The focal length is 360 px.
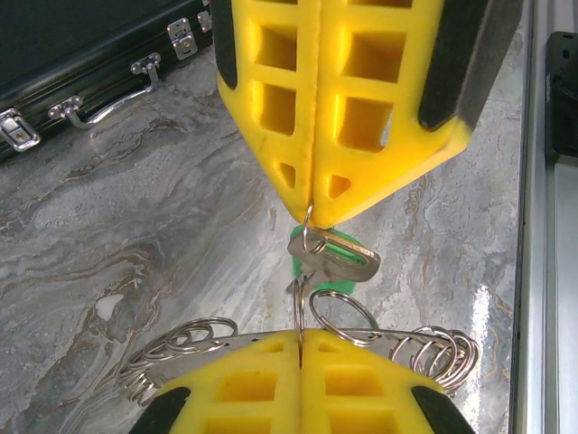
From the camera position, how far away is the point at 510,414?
222 millimetres

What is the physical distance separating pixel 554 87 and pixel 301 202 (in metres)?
0.410

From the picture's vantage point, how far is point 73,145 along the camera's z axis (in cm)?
37.3

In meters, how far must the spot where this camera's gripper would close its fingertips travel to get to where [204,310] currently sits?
0.193

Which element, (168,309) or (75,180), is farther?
(75,180)

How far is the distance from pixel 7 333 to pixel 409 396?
323 mm

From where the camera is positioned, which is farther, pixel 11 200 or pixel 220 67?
pixel 11 200

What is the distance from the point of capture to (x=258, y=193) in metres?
0.325

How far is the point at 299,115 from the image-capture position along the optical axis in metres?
0.070

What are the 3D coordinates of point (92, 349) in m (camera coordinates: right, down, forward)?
(-0.148, 0.097, 0.259)

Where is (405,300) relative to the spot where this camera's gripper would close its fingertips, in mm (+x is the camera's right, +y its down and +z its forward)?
(83, 27, 171)

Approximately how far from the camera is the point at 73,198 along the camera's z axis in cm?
33.5

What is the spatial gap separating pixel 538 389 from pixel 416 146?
0.251 metres

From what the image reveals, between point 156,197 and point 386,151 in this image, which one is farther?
point 156,197

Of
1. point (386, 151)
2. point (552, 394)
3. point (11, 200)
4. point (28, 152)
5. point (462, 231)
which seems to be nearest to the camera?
point (386, 151)

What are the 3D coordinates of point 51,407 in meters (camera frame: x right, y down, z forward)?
(-0.166, 0.130, 0.240)

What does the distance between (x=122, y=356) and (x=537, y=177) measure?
37.6cm

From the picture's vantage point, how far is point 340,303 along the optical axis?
26.6 cm

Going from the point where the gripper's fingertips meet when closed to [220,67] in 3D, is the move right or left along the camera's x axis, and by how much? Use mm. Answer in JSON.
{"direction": "left", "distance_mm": 17}

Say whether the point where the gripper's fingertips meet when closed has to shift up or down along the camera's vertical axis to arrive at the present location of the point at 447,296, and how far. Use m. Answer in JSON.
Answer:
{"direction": "down", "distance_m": 0.024}

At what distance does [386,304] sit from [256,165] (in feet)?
0.570

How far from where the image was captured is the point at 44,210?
330 millimetres

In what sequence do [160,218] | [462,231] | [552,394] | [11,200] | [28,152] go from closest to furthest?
[552,394] → [462,231] → [160,218] → [11,200] → [28,152]

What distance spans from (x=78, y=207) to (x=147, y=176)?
69mm

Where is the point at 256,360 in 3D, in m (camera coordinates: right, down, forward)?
(-0.008, 0.030, 0.074)

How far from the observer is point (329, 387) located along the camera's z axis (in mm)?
71

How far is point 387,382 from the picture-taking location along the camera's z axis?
65 mm
